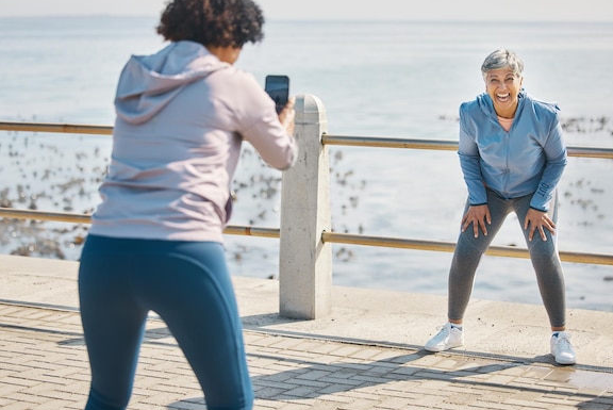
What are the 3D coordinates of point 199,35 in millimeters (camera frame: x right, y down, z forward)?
(-327, -517, 3703)

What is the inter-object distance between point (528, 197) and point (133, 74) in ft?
10.1

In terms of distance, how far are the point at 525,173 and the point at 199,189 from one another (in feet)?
9.81

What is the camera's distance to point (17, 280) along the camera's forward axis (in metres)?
8.53

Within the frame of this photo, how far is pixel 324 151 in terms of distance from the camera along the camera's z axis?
716 centimetres

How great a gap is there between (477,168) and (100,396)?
121 inches

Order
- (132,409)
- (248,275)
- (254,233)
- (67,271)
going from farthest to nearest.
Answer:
(248,275) > (67,271) > (254,233) > (132,409)

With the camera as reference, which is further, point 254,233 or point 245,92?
point 254,233

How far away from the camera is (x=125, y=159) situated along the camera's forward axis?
140 inches

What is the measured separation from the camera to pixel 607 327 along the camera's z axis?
23.3 ft

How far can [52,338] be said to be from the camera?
690cm

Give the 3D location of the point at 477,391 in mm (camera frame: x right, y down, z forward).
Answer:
(812, 886, 5783)

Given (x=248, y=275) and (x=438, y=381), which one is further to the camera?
(x=248, y=275)

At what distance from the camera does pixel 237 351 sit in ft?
11.6

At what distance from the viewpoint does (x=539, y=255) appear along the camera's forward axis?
6224mm

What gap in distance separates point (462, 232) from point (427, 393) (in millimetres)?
1041

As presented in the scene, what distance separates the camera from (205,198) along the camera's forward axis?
3.53 m

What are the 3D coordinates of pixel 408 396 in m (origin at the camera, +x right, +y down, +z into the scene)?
(0.48, 0.90, 5.69)

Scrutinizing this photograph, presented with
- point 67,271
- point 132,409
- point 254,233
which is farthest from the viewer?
point 67,271

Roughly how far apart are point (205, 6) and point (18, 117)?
27238 millimetres

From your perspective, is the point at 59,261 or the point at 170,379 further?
the point at 59,261

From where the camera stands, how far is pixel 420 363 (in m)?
6.29

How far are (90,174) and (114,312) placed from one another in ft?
53.2
